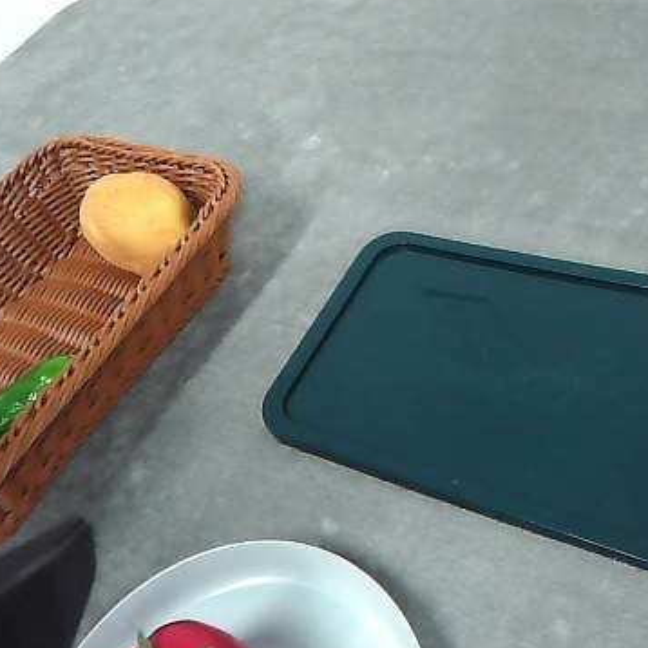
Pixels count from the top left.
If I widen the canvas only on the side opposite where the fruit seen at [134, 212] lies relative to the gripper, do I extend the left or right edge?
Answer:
Right.
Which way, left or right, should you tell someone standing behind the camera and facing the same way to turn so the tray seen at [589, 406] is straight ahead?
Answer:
Right.
